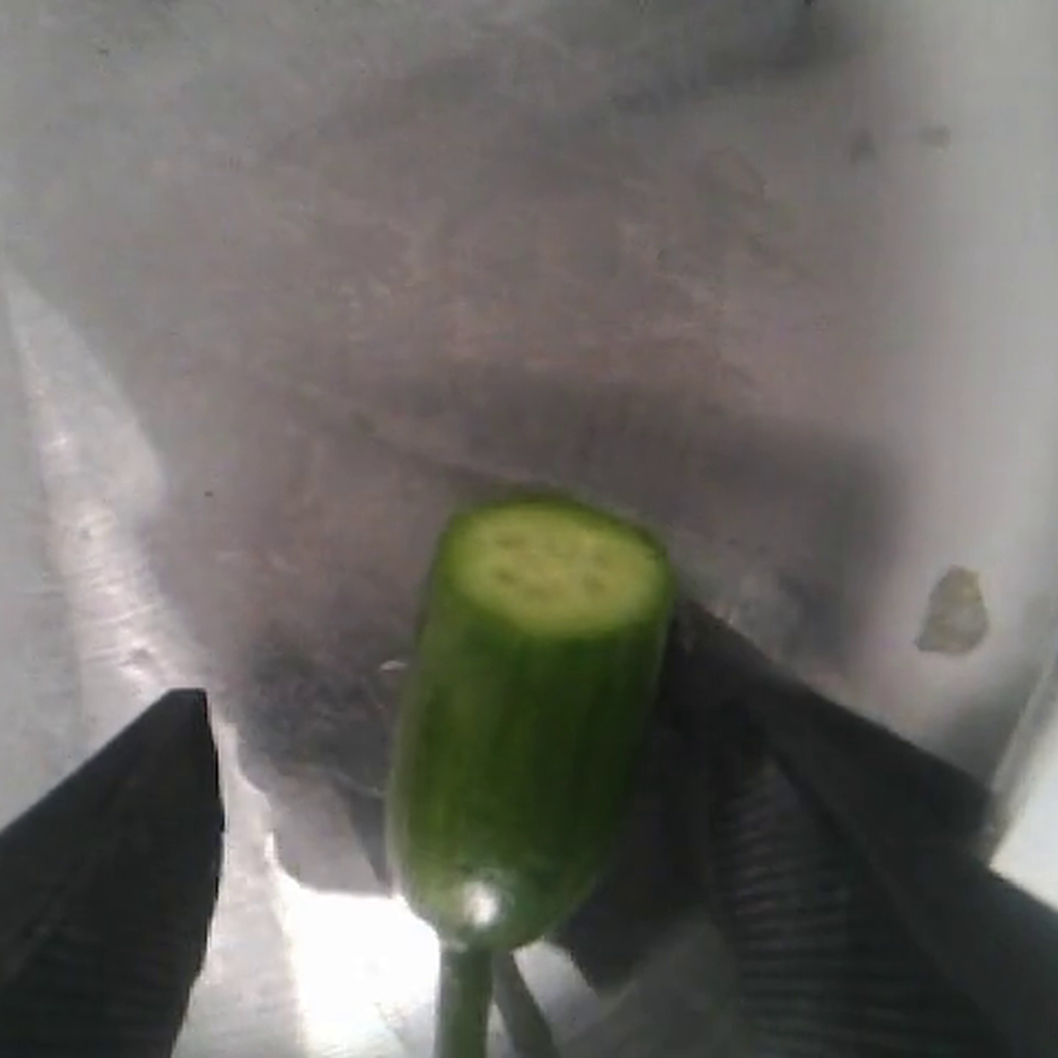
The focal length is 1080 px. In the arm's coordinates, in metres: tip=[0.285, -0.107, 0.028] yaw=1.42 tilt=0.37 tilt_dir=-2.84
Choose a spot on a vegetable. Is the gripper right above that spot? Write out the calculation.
Vegetable: at (530, 704)
Spot straight below the gripper: (470, 768)
Gap right in the picture ≈ 0.007 m
Gap up in the picture ≈ 0.011 m
Picture right, in the arm's axes = (cos(yaw), sin(yaw)) = (cos(1.42), sin(1.42)) = (0.150, 0.989)
Picture up, in the arm's axes = (-sin(yaw), cos(yaw)) = (-0.989, 0.150)
Move = gap right * picture right + gap up * picture up = 0.007 * (0.150, 0.989) + 0.011 * (-0.989, 0.150) = (-0.010, 0.009) m
Target = tip + move = (0.285, -0.107) + (-0.010, 0.009) = (0.275, -0.098) m
Distance to move = sqrt((-0.010)^2 + 0.009^2) = 0.013 m
Lined up (within 0.02 m)? 0.013 < 0.02, so yes
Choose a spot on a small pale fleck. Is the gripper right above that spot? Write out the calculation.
Small pale fleck: at (955, 611)
Spot straight below the gripper: (470, 768)
Gap right in the picture ≈ 0.050 m
Gap up in the picture ≈ 0.019 m
Picture right, in the arm's axes = (cos(yaw), sin(yaw)) = (cos(1.42), sin(1.42)) = (0.150, 0.989)
Picture up, in the arm's axes = (-sin(yaw), cos(yaw)) = (-0.989, 0.150)
Move = gap right * picture right + gap up * picture up = 0.050 * (0.150, 0.989) + 0.019 * (-0.989, 0.150) = (-0.011, 0.052) m
Target = tip + move = (0.285, -0.107) + (-0.011, 0.052) = (0.274, -0.055) m
Distance to move = sqrt((-0.011)^2 + 0.052^2) = 0.053 m
Lined up (within 0.02 m)? 0.053 >= 0.02, so no
